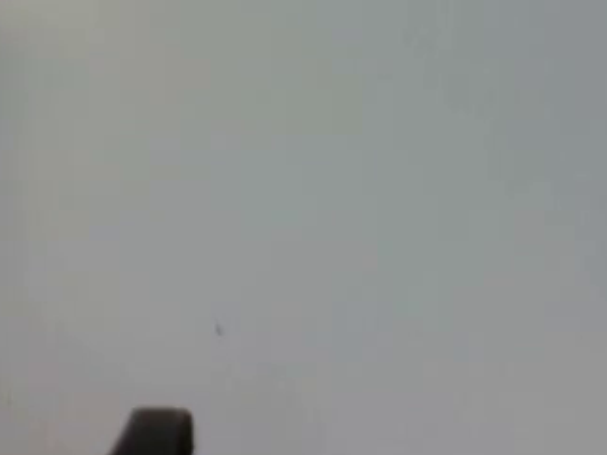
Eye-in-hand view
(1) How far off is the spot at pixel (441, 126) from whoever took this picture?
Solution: 57.8 centimeters
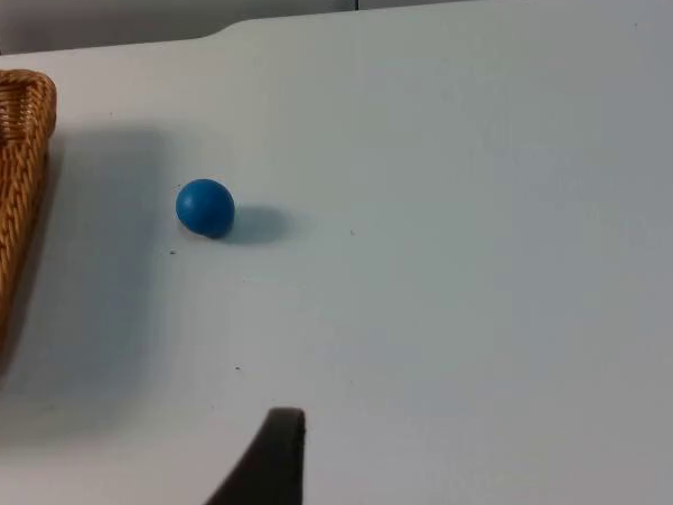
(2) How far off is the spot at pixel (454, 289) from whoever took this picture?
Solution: 47.8 centimeters
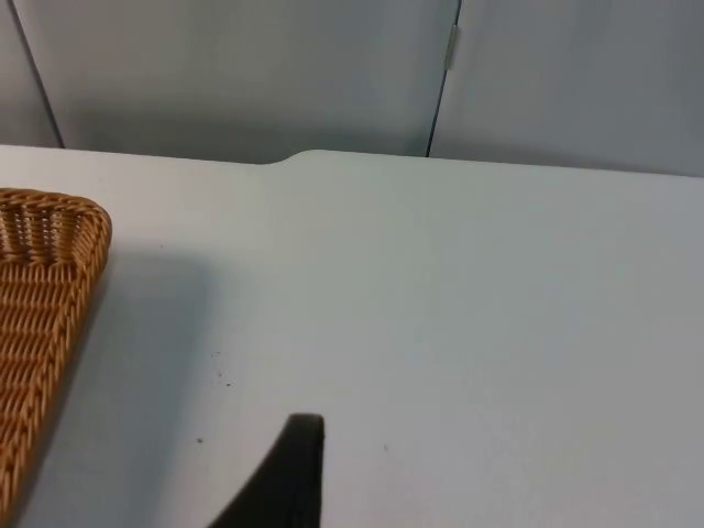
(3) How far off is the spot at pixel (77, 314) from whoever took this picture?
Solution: 48.9 centimeters
